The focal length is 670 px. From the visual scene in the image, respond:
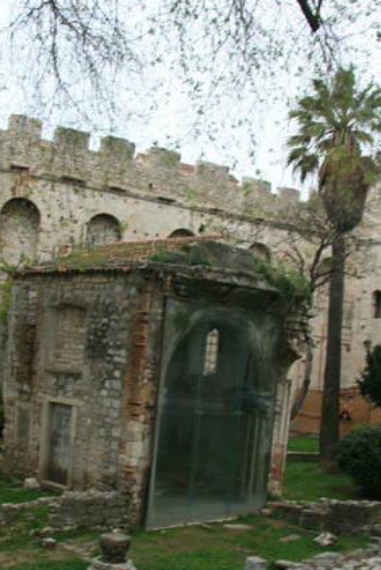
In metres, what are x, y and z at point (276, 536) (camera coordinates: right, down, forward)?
(1.52, 4.45, 11.68)

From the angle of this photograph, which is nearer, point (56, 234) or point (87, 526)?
point (87, 526)

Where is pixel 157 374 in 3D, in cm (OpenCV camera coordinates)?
(-57, 155, 1150)

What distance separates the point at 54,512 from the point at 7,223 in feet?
42.3

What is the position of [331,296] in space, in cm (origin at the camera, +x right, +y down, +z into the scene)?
(420, 36, 2023)

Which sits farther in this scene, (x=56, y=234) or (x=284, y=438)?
(x=56, y=234)

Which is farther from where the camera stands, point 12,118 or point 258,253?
point 258,253

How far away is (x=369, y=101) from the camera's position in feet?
66.1

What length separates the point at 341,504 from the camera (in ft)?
41.0

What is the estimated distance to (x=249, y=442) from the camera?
1309 cm

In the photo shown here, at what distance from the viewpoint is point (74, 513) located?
10601 millimetres

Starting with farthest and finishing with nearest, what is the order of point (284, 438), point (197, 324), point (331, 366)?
point (331, 366), point (284, 438), point (197, 324)

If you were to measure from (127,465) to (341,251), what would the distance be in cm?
1135

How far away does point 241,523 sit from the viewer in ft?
40.9

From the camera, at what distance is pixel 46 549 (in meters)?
9.54

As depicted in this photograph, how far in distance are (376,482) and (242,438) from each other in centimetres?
473

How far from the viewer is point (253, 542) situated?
11.1 meters

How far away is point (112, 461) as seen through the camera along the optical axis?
37.9 feet

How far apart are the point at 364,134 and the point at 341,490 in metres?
10.4

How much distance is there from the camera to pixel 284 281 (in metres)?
13.8

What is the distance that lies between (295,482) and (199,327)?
746 centimetres

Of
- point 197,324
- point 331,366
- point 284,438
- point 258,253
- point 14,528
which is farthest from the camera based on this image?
point 258,253

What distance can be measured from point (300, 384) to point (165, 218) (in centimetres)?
912
